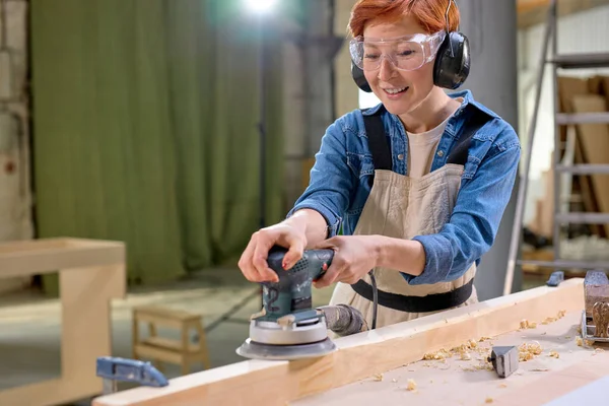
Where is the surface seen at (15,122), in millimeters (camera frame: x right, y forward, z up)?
(-2571, 6926, 719)

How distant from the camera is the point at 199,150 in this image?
827 cm

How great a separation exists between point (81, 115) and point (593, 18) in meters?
6.00

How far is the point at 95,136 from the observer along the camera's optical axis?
283 inches

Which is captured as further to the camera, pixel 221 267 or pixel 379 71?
pixel 221 267

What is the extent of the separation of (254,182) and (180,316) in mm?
4898

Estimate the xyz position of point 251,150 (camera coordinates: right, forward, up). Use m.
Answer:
(-0.61, 8.90, 0.60)

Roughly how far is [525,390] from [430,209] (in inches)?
21.4

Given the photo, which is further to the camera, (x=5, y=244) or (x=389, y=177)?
(x=5, y=244)

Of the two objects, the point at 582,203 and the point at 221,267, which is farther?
the point at 221,267

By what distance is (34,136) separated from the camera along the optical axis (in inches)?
276

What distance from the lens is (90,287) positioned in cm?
417

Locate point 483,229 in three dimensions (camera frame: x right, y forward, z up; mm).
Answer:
(379, 1645, -57)

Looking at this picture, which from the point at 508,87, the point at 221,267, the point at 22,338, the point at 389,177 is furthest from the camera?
the point at 221,267

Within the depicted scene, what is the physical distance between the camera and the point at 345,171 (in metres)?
1.82

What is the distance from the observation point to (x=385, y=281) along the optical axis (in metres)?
1.81

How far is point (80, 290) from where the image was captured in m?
4.14

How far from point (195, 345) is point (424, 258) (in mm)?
2870

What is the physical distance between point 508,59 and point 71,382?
2.71 meters

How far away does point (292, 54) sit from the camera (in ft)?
29.7

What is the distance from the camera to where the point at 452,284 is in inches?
71.3

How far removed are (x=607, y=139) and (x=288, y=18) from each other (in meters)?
3.99

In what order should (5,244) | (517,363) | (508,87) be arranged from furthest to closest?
(5,244) → (508,87) → (517,363)
